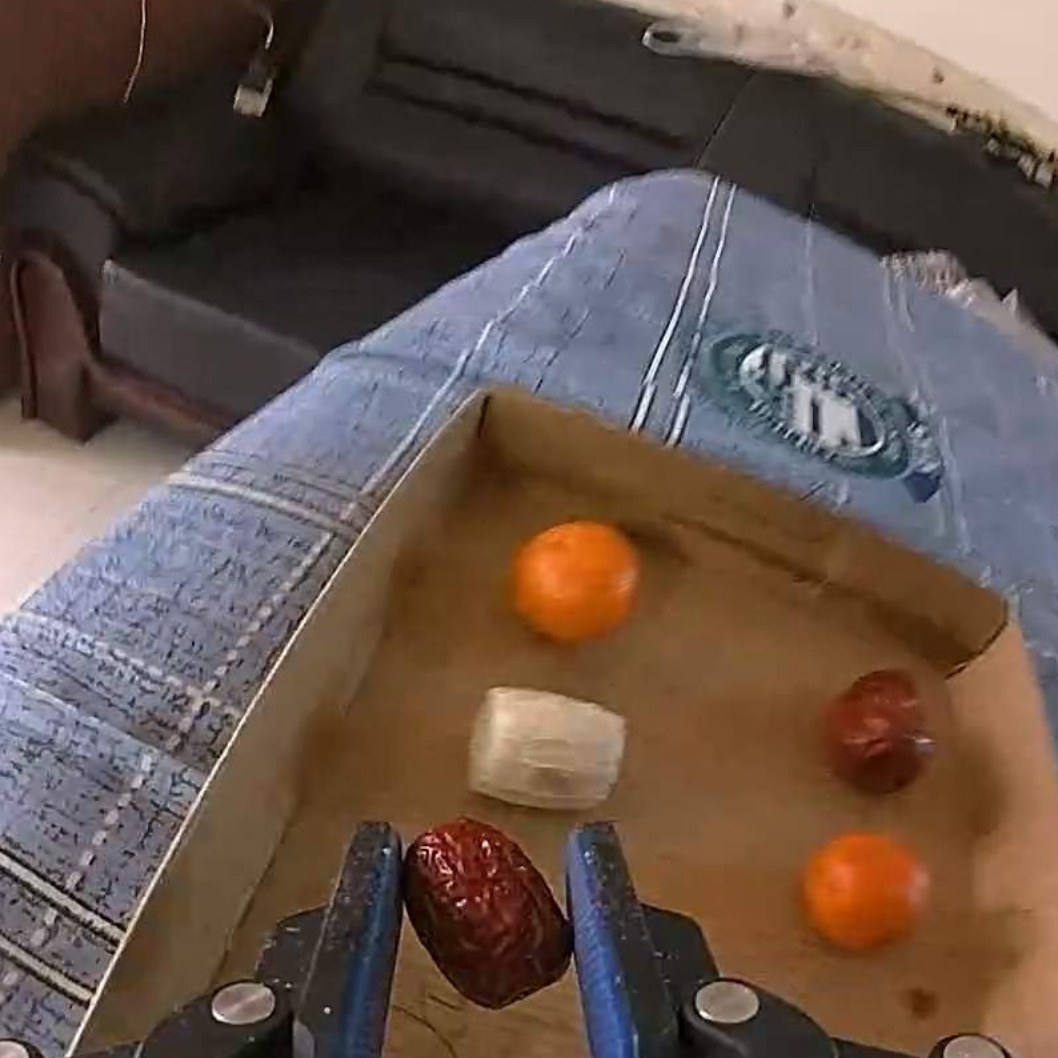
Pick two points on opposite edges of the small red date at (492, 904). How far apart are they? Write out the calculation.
Actual span: about 2.0 cm
Edge pixels: (425, 947), (540, 874)
Span in pixels = sqrt((540 - 425)^2 + (947 - 874)^2) = 136 px
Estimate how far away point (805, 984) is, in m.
0.177
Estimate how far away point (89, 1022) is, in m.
0.109
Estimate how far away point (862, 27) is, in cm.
105.9
